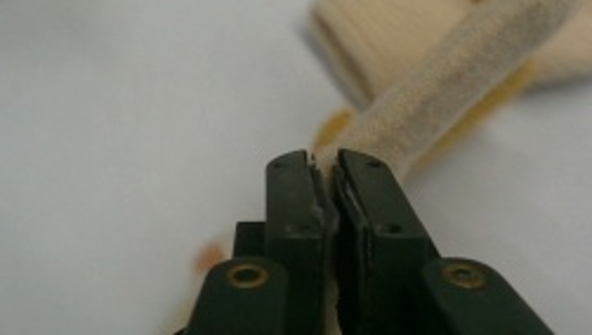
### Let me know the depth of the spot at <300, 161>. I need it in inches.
~4.3 inches

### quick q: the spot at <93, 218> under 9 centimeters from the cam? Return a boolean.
False

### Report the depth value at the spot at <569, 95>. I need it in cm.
~21.5 centimeters

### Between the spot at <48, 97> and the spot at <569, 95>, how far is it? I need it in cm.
~21.6 centimeters

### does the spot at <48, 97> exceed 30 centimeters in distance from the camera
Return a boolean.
False

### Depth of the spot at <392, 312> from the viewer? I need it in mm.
~78 millimeters

